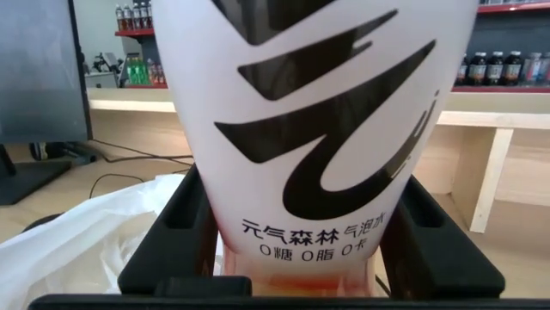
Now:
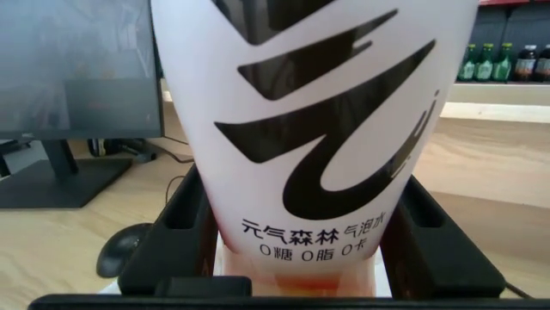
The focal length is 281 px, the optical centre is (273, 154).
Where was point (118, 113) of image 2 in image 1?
[47, 119]
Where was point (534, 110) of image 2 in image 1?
hidden
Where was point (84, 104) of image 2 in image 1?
[16, 112]
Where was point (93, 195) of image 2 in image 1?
[26, 194]
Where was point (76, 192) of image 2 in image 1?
[10, 191]
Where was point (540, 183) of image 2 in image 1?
hidden
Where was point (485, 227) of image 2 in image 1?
hidden
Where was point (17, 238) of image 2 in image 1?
out of view
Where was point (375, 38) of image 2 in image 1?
on the gripper
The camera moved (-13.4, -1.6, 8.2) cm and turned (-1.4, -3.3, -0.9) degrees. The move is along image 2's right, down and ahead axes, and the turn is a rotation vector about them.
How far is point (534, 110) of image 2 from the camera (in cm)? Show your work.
Same point in image 1: hidden, so can't triangulate
Estimated depth: about 30.1 cm
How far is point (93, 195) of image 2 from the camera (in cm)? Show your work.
Same point in image 1: (26, 194)
Lens distortion: small
Without the rotation = (26, 194) rotated by (1.4, 3.3, 0.9) degrees = (53, 182)
Shift in x = 53 - 93 = -40 px
Pixels from centre = 53 - 273 = -220 px
Depth = (focal length * move right - pixels from centre * move ahead) / shift = (281 * (-13.4) - (-220) * 8.2) / (-40) = (-3765.4 - (-1804)) / (-40) = -1961.4 / (-40) = 49.0 cm
